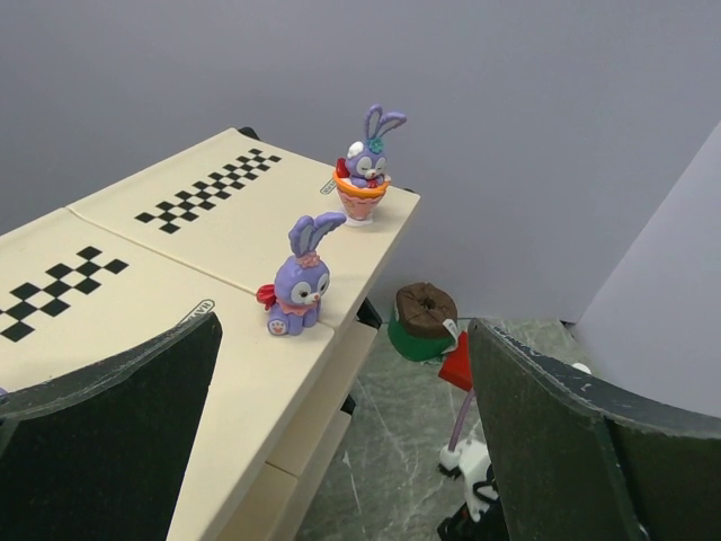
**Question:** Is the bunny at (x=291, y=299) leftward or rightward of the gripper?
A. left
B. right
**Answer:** A

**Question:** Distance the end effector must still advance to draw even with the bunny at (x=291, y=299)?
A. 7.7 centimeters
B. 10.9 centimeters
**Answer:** A

